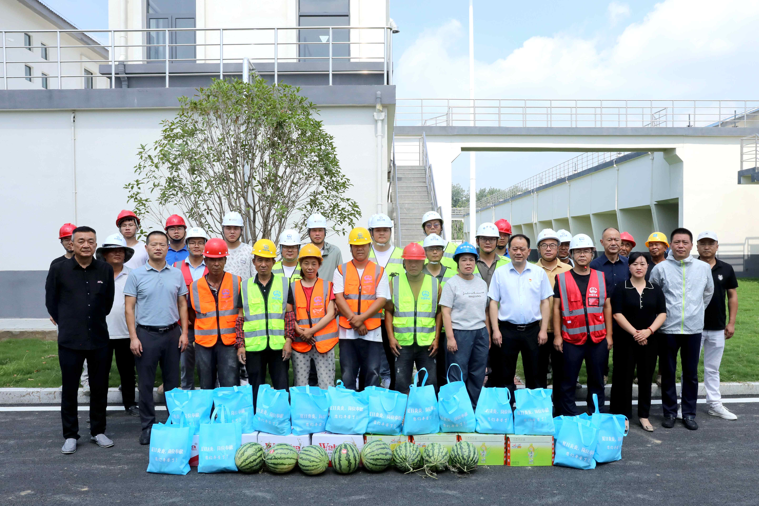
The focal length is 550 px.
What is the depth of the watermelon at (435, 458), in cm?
456.2
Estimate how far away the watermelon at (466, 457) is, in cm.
459.0
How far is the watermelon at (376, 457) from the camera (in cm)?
459.8
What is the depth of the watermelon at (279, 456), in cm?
456.6
